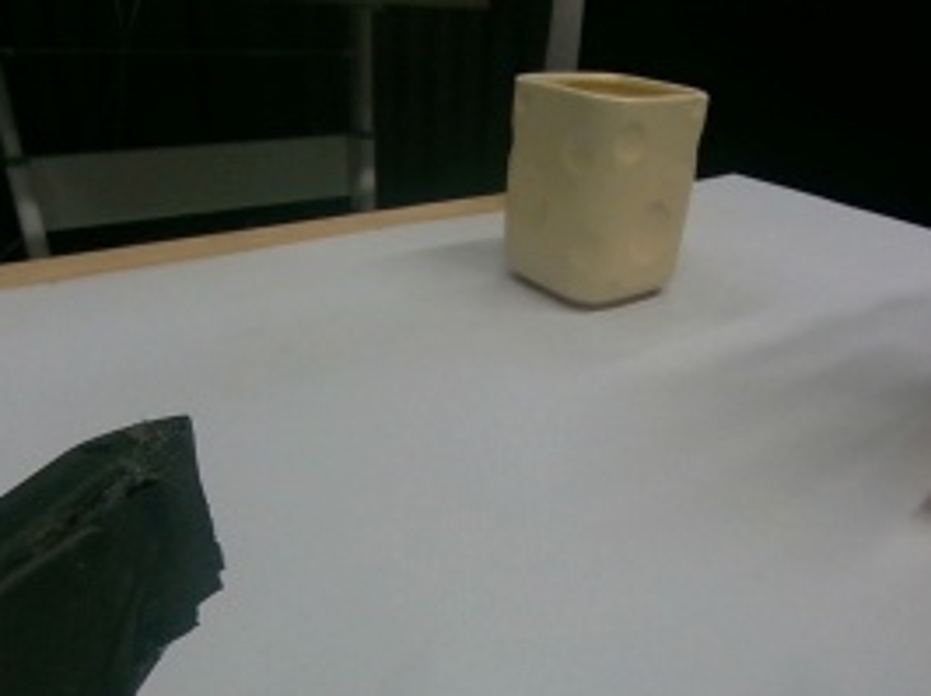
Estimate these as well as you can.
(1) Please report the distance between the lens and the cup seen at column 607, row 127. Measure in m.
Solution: 0.36
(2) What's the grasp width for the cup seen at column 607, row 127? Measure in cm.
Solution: 10
